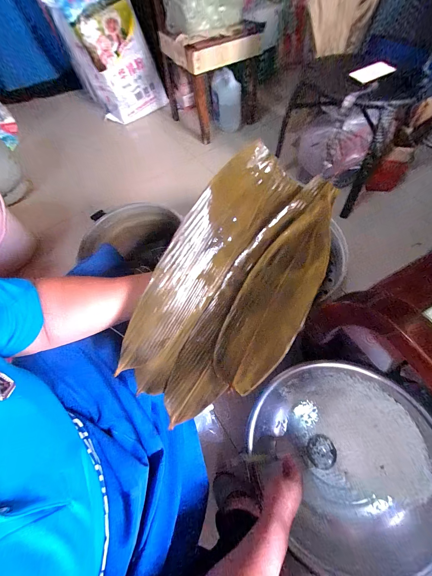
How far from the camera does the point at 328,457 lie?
1.834 feet

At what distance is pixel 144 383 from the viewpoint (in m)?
0.323

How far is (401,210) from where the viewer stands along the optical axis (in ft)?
3.320

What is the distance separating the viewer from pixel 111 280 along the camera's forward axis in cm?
35.5

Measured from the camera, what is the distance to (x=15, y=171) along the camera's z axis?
42.74 inches

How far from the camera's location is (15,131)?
1.565 metres

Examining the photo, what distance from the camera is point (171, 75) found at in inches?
50.06

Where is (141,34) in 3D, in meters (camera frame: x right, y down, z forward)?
(-0.353, -1.203, 1.124)

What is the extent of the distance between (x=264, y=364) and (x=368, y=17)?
123.3 centimetres

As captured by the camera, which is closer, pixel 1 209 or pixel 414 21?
pixel 414 21

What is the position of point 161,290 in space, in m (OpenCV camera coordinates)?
(-0.074, 0.003, 0.322)

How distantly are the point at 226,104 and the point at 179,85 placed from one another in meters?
0.332

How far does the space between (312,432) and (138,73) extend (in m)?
1.919

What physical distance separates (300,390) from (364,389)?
0.156 metres

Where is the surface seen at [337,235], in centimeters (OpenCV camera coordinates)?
(31.0, -13.2, 57.6)

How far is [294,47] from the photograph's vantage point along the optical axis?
1543mm

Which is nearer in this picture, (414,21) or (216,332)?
(216,332)

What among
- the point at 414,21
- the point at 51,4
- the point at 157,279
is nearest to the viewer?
the point at 157,279

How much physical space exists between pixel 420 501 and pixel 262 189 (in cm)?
69.0

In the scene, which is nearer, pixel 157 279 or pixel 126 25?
pixel 157 279

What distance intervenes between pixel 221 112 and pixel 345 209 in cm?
88.6

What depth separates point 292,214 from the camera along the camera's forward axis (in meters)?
0.338

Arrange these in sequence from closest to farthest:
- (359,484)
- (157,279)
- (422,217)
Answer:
(157,279)
(359,484)
(422,217)
